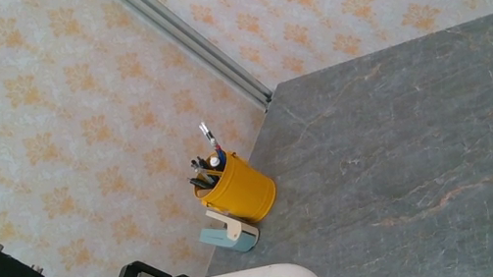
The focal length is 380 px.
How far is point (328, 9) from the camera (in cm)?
61.7
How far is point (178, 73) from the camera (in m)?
0.801
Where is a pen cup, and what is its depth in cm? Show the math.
Location: (243, 193)
Endpoints: (222, 212), (254, 169)
Size in the image = √((254 - 222)² + (212 - 169)²) = 54 px
True size ≈ 9.2 cm
Distance = focal length · true size / size in the image = 380 · 9.2 / 54 = 64.7 cm
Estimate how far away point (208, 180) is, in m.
0.682
